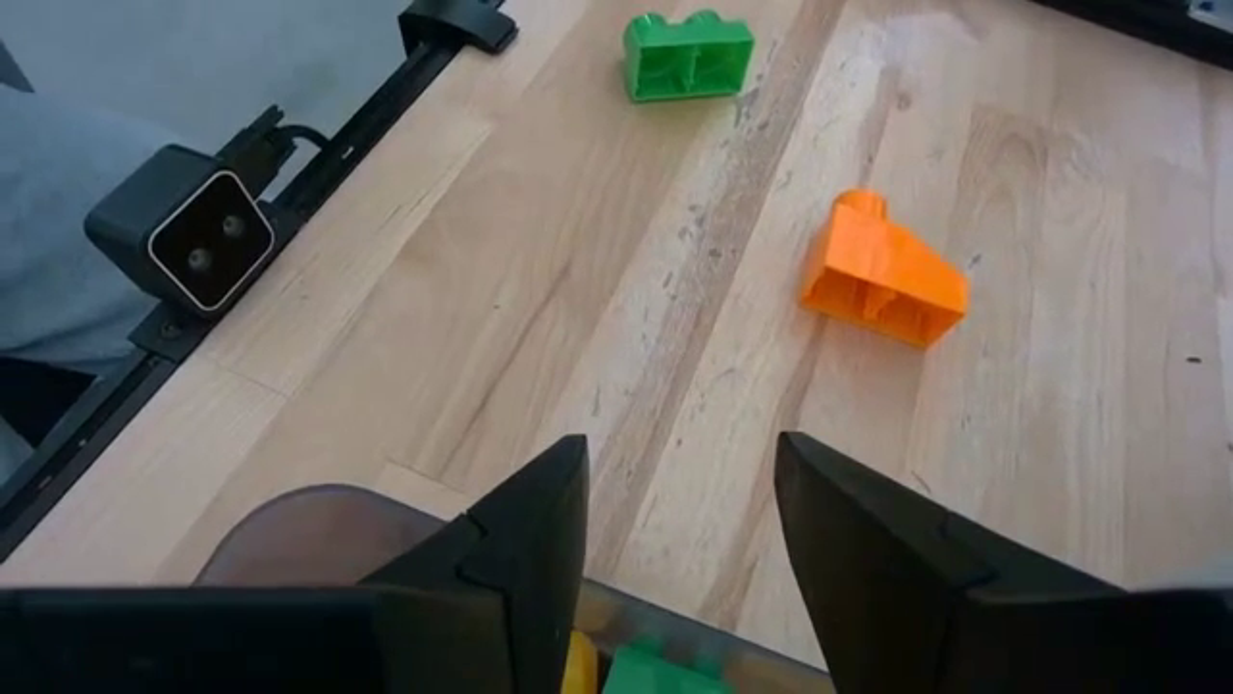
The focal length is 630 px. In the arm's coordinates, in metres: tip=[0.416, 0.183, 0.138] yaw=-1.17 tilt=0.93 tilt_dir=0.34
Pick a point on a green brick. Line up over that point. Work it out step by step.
Green brick: pixel (686, 58)
Going straight down, the gripper lands at: (616, 602)
Error right in the image: about 0.031 m
Error up in the image: about 0.261 m
Image right, in the arm's axes = (cos(yaw), sin(yaw)) = (cos(-1.17), sin(-1.17)) = (0.390, -0.921)
Image up, in the arm's axes = (-sin(yaw), cos(yaw)) = (0.921, 0.390)
Move = error right * image right + error up * image up = 0.031 * (0.390, -0.921) + 0.261 * (0.921, 0.390) = (0.252, 0.073) m
Target = tip + move = (0.416, 0.183) + (0.252, 0.073) = (0.668, 0.256) m
Length of the move = sqrt(0.252^2 + 0.073^2) = 0.262 m
Already lined up (within 0.02 m)? 0.262 >= 0.02, so no
